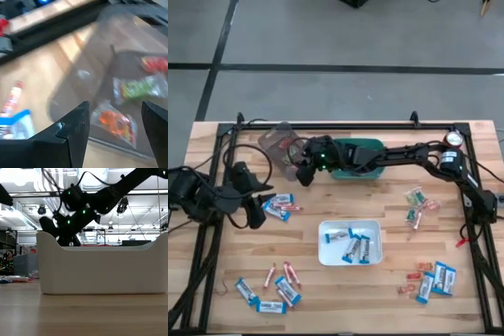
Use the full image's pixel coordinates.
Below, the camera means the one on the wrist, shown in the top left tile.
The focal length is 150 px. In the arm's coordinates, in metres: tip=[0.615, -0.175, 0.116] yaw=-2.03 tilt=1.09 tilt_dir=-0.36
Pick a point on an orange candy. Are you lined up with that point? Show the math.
Orange candy: at (116, 122)
Where the gripper would land, going straight down: (128, 150)
Offset right in the image ~ -0.014 m
Offset up in the image ~ 0.034 m
Image right, in the arm's axes = (cos(yaw), sin(yaw)) = (cos(-2.03), sin(-2.03)) = (-0.443, -0.896)
Image up, in the arm's axes = (-sin(yaw), cos(yaw)) = (0.896, -0.443)
Move = offset right * image right + offset up * image up = -0.014 * (-0.443, -0.896) + 0.034 * (0.896, -0.443) = (0.037, -0.003) m
Goal = tip + move = (0.615, -0.175) + (0.037, -0.003) = (0.652, -0.178) m
Length of the move = sqrt(0.037**2 + (-0.003)**2) = 0.037 m
Lined up (within 0.02 m)? 0.037 >= 0.02, so no
